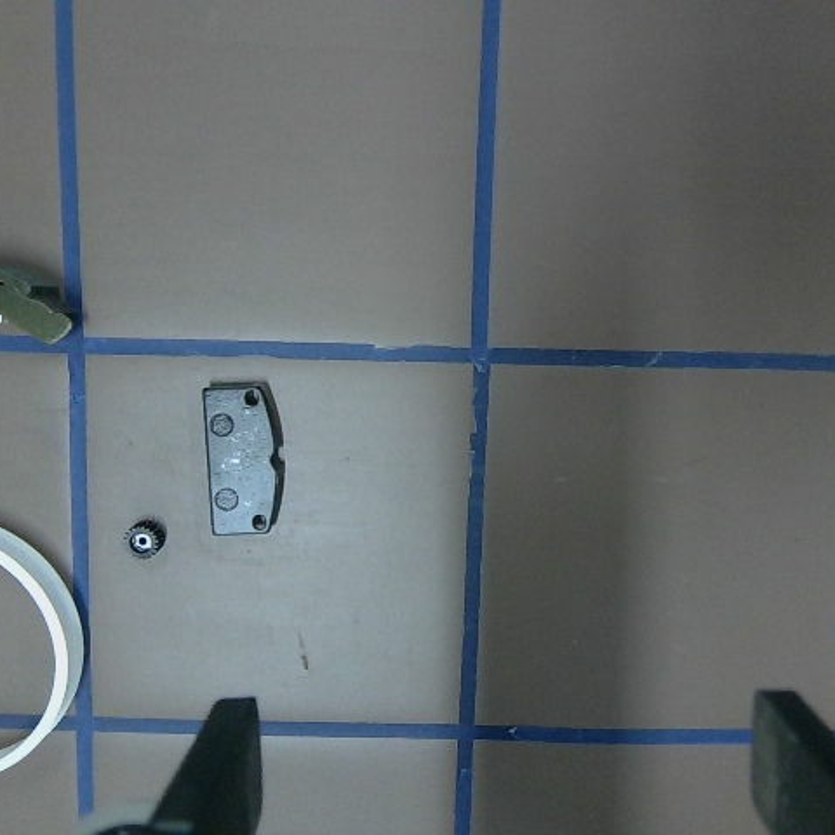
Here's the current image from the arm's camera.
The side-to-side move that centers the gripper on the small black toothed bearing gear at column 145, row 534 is 7.5 inches to the left.
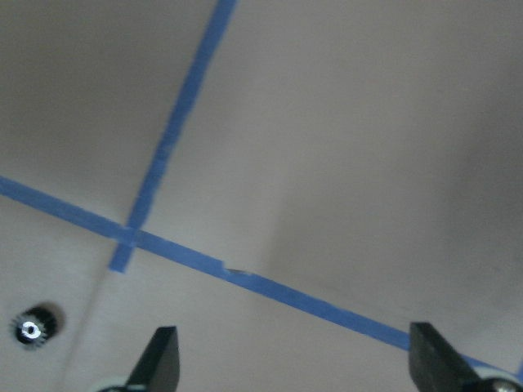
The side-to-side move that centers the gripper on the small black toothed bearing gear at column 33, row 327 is 5.6 inches to the left.
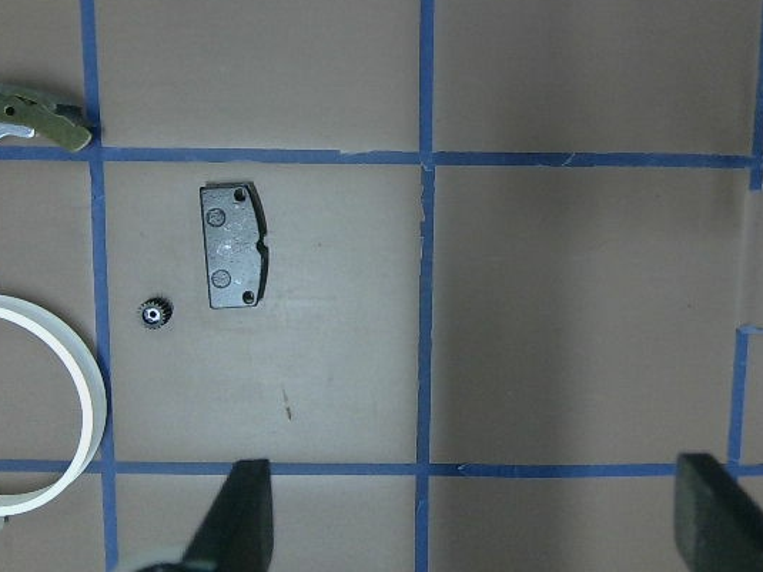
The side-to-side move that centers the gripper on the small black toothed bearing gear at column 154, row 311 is 8.2 inches to the left.
